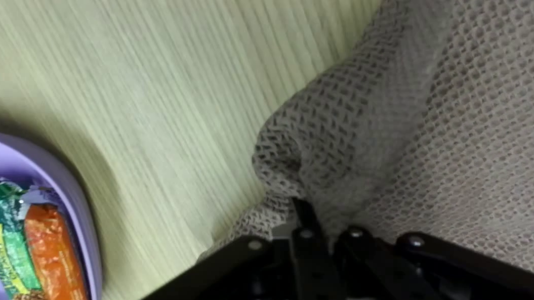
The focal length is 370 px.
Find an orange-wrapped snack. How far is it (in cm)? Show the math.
Position in the image: (55, 261)
Opposite edges: (38, 278), (80, 266)
Span in pixels = sqrt((80 - 38)**2 + (278 - 266)**2) = 44 px
Real span ~ 2.8 cm
Depth = focal length * real span / span in pixels = 370 * 2.8 / 44 = 23.5 cm
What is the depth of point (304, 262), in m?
0.102
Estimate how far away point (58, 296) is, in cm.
25.8
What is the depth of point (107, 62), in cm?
21.8
